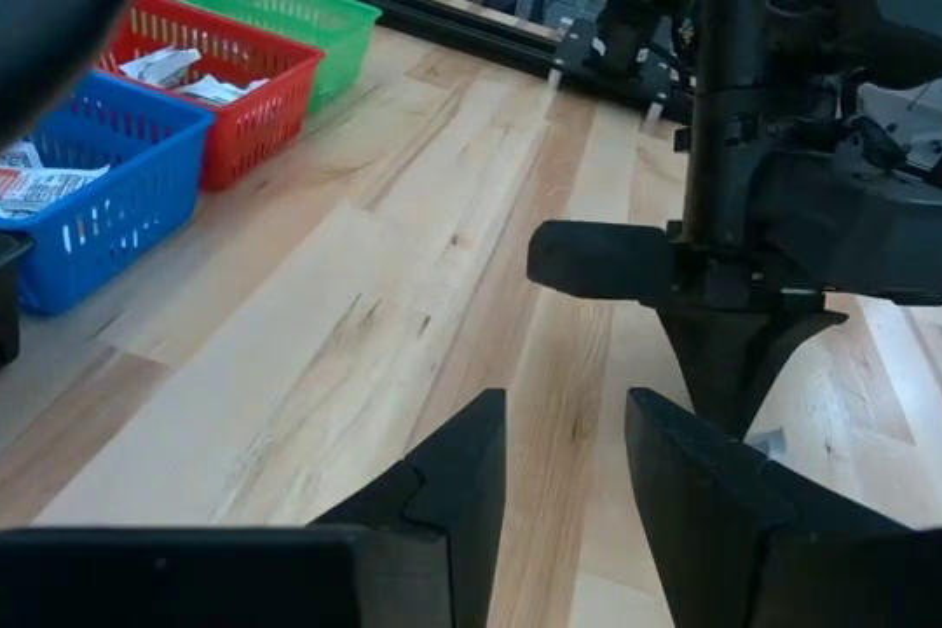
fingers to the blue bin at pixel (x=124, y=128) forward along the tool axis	198 millimetres
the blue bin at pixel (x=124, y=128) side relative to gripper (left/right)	left
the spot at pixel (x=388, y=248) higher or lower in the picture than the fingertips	higher
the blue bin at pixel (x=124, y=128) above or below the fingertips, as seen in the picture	above
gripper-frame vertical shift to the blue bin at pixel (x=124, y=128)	50 millimetres up
